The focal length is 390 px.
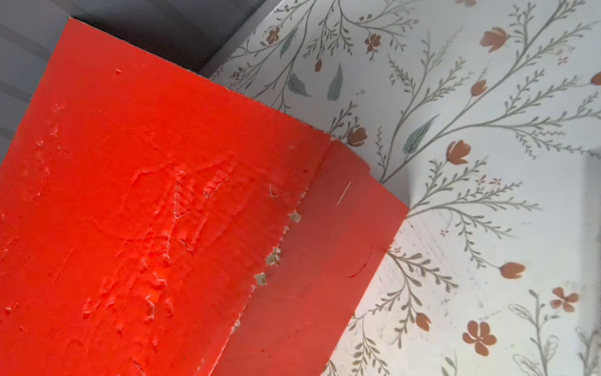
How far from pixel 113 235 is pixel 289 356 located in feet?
0.412

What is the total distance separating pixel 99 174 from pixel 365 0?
24.5 cm

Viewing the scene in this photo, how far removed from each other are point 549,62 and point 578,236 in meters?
0.099

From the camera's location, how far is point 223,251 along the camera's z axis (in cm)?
18.0

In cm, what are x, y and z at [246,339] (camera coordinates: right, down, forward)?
(-2.6, 6.6, 17.5)

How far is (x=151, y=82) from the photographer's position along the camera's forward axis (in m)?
0.251

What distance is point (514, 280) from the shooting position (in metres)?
0.218

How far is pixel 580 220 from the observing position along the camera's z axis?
0.210 m

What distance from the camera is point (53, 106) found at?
326 mm

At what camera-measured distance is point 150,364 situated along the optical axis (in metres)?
0.186

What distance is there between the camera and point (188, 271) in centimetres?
18.8

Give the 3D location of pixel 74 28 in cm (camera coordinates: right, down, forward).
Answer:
(-20.2, -13.1, 34.1)

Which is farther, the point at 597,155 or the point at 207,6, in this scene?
the point at 207,6

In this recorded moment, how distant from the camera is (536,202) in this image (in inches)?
8.78

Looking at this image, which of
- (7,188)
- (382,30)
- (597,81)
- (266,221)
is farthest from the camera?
(7,188)

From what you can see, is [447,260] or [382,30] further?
[382,30]

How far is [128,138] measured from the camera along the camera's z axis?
9.77 inches

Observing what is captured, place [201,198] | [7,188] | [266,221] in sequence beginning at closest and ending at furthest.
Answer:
[266,221] → [201,198] → [7,188]

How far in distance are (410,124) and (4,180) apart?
0.357 meters

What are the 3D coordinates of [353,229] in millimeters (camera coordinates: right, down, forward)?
(28, 21, 209)

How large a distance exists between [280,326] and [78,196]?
0.563 feet

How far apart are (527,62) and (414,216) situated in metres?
0.111

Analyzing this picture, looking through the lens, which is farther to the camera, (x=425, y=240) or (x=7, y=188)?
(x=7, y=188)
